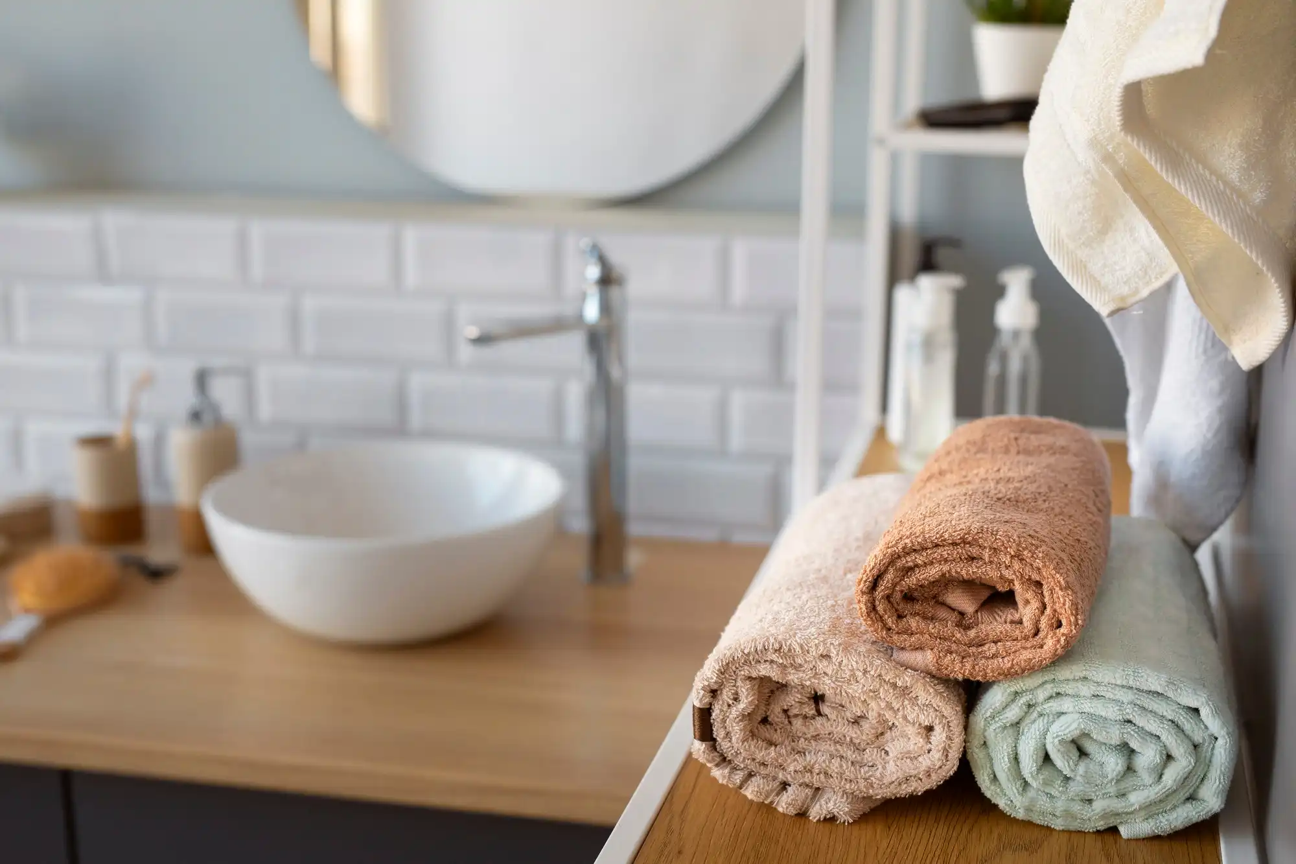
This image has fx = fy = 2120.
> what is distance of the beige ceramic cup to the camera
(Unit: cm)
198 centimetres
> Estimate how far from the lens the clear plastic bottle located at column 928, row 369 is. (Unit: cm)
171 centimetres
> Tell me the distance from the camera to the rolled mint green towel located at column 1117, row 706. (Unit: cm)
114 centimetres
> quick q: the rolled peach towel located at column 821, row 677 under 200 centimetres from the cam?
Yes
